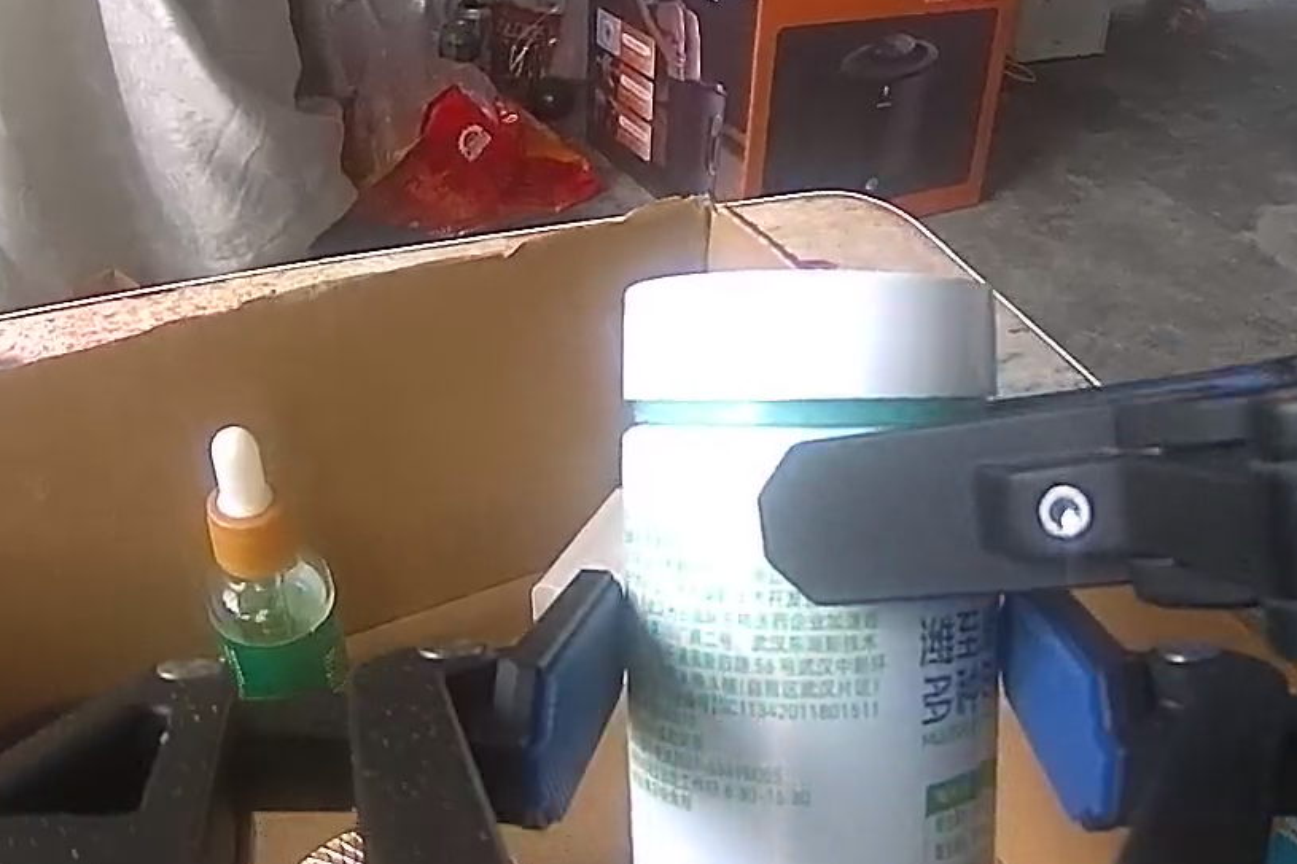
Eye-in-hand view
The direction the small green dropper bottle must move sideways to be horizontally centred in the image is right.
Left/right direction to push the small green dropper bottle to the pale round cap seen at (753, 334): right.
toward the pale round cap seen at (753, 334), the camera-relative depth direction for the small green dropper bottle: closer
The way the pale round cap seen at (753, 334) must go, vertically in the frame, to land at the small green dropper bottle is down.
